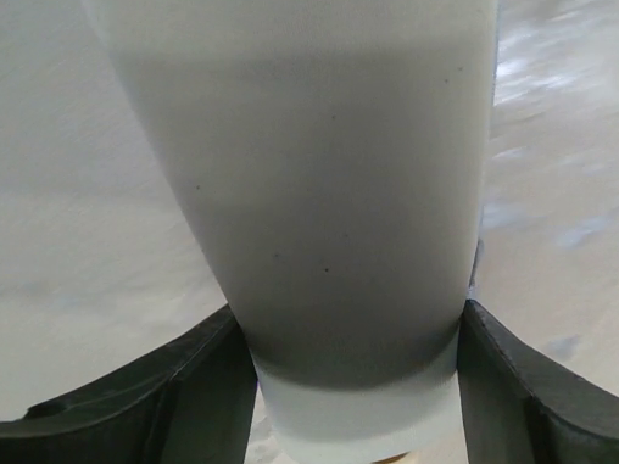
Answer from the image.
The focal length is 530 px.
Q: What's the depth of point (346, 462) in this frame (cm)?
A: 15.0 cm
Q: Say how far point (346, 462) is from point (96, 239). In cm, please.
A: 10.2 cm
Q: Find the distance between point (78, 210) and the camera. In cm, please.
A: 16.7 cm
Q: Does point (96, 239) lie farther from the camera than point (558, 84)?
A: yes
